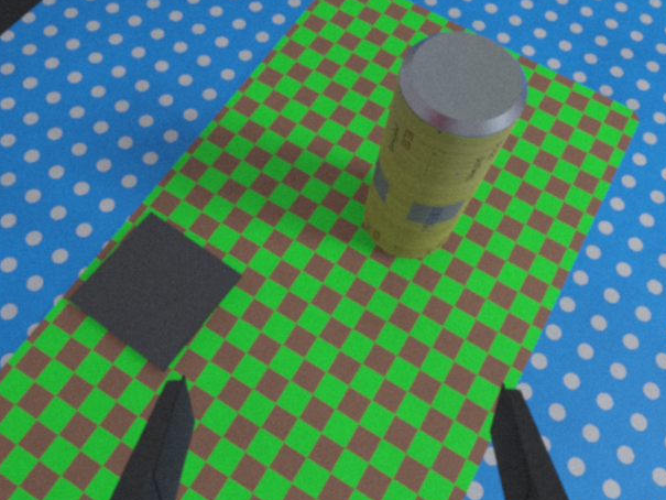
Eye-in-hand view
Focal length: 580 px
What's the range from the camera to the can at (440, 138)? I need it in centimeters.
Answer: ~23.3 cm
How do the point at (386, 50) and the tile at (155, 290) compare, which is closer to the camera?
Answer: The tile at (155, 290)
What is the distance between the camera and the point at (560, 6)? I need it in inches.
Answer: ~17.3 in
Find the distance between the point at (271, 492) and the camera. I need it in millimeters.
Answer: ~293 mm
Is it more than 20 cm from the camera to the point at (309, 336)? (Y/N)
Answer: Y
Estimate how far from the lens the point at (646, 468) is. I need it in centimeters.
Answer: ~31.1 cm
